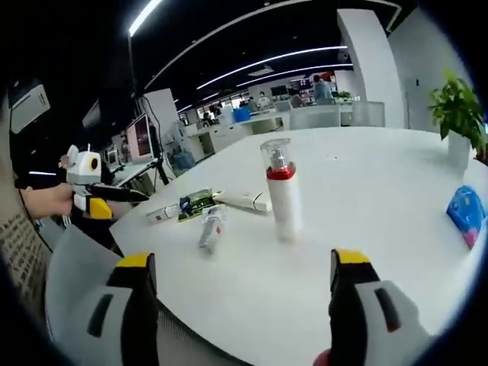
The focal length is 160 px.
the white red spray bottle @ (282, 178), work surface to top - 16.2 cm.
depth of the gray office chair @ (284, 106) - 320.3 cm.
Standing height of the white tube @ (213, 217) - 2.9 cm.
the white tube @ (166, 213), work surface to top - 2.8 cm.
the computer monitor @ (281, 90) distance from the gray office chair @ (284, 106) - 225.8 cm.
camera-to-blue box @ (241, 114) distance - 290.8 cm.
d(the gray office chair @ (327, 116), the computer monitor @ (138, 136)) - 124.4 cm.
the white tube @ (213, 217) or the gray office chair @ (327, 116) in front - The white tube.
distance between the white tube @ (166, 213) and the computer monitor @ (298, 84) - 520.4 cm.
